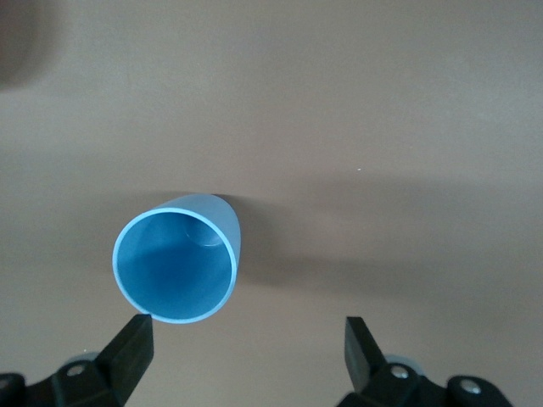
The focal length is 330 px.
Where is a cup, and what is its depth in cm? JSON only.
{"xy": [176, 253], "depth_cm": 28.3}
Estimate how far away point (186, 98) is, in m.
0.283
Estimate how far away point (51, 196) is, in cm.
30.6
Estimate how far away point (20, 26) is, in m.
0.272
